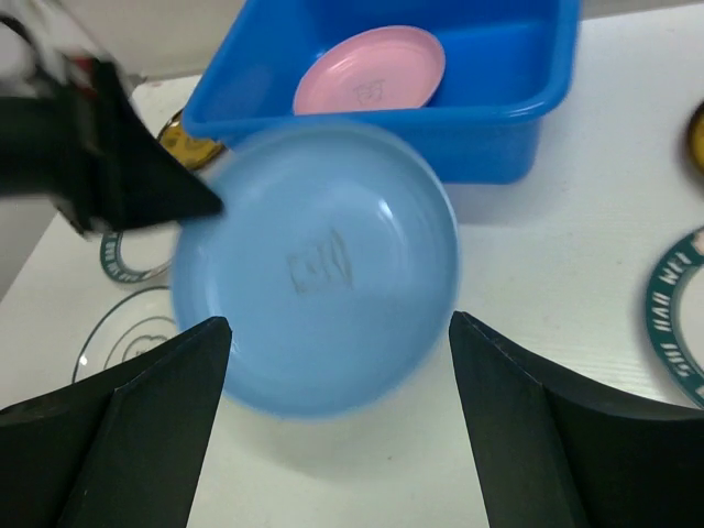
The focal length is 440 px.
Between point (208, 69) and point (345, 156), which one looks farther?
point (208, 69)

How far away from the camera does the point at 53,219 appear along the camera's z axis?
2.324 feet

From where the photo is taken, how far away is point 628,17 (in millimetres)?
486

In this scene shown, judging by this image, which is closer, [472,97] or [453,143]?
[453,143]

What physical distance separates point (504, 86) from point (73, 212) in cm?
45.6

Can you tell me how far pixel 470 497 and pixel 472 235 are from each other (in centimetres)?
22.9

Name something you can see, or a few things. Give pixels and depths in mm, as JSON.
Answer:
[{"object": "bin", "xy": [495, 143], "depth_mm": 366}, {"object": "plate", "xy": [319, 264], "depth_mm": 292}]

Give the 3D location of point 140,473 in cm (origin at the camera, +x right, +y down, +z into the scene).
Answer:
(-4.3, 4.2, 8.7)

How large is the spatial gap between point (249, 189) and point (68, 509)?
27.4 cm

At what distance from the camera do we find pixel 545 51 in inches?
17.84

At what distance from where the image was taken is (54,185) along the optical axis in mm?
232

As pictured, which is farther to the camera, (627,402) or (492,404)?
(492,404)

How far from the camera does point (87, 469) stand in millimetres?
70

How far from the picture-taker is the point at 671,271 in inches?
13.18

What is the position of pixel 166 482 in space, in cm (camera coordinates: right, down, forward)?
(-4.3, 4.9, 9.9)

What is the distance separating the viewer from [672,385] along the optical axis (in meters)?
0.312

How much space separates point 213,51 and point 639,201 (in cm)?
68.5

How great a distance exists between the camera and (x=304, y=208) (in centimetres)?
30.7
